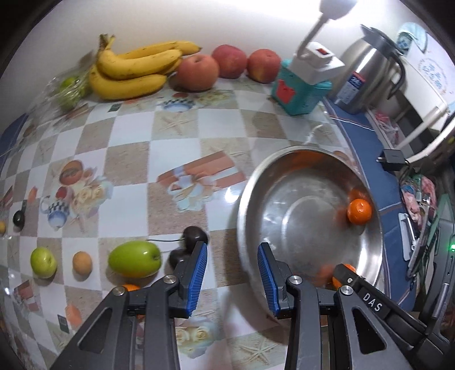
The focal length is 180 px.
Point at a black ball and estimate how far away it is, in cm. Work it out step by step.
Pixel: (193, 234)
Opposite edges: (184, 242), (204, 231)
Apparent size = √((204 - 184)² + (242 - 231)²) = 23 px
Actual size ≈ 2.2 cm
Depth = focal length · actual size / apparent size = 180 · 2.2 / 23 = 17.2 cm
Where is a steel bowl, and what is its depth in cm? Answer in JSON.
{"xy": [297, 195], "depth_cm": 21.8}
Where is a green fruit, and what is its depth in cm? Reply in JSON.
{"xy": [135, 258], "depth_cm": 13.1}
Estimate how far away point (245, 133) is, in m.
0.24
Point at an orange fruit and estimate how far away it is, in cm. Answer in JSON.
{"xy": [359, 208], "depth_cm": 19.7}
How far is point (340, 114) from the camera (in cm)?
32.8
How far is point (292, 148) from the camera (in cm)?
20.3
